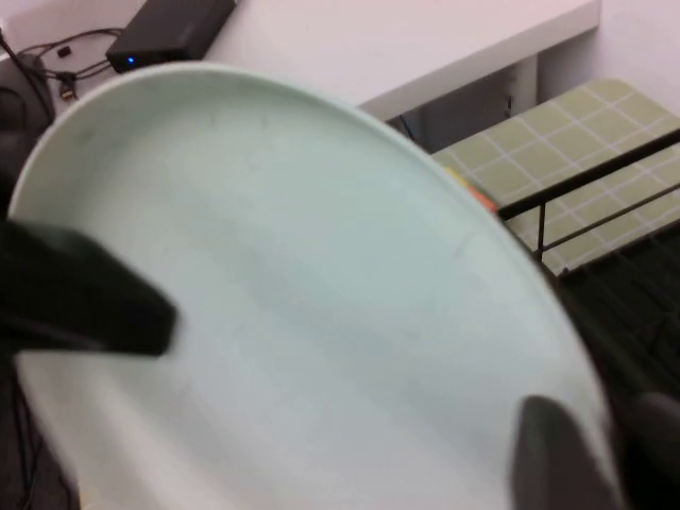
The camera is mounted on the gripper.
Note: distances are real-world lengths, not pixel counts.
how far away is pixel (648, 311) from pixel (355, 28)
46.0 cm
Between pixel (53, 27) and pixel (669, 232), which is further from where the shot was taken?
Pixel (53, 27)
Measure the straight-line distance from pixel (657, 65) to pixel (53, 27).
82.3 cm
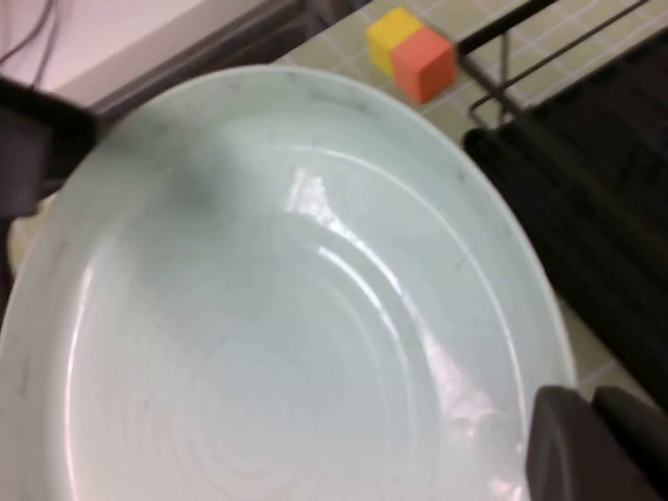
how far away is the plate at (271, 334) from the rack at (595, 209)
27.8 cm
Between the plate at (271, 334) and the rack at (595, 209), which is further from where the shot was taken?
The rack
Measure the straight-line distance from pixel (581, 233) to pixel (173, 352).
28.2 cm
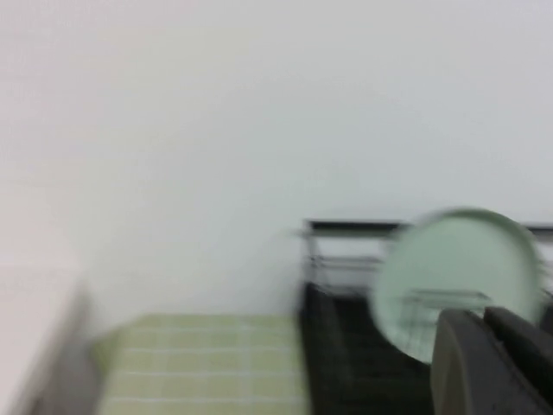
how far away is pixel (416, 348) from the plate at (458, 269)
10.8 cm
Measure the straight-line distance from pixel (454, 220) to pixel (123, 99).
40.8 cm
